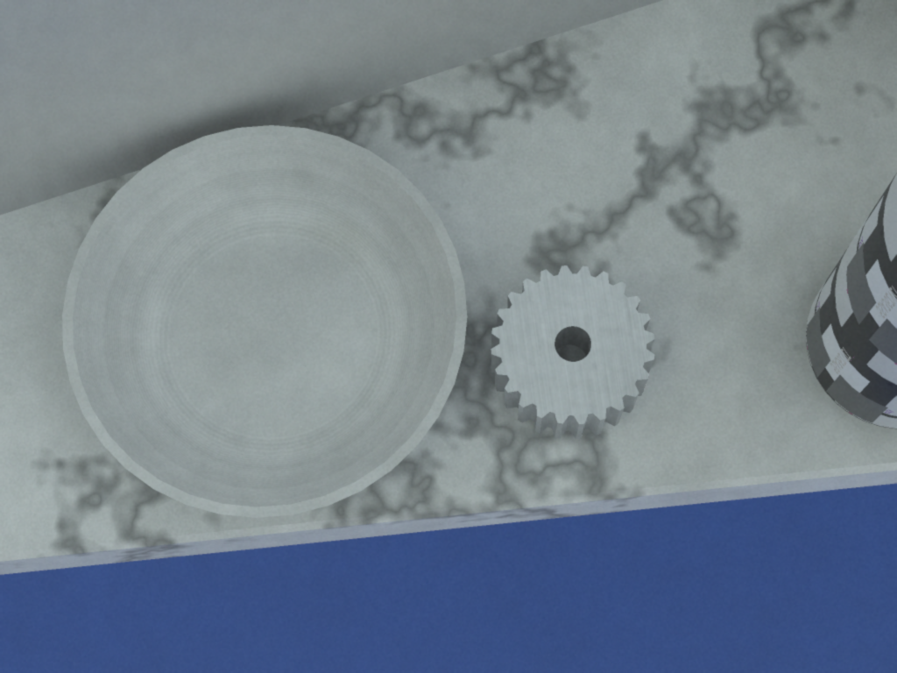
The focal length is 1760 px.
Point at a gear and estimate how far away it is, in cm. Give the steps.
Pixel: (583, 326)
Endpoints: (573, 273), (573, 435)
Span in the image = 435 − 273 = 162 px
Actual span ≈ 4.7 cm
Distance from the camera = focal length × actual span / span in the image = 1760 × 4.7 / 162 = 51.1 cm
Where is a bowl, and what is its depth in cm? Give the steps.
Pixel: (264, 321)
Endpoints: (121, 464), (406, 179)
Span in the image = √((406 − 121)² + (464 − 179)²) = 403 px
Actual span ≈ 11.5 cm
Distance from the camera = focal length × actual span / span in the image = 1760 × 11.5 / 403 = 50.2 cm
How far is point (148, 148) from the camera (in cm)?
52.9
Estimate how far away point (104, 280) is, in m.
0.514
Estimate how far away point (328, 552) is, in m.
1.383
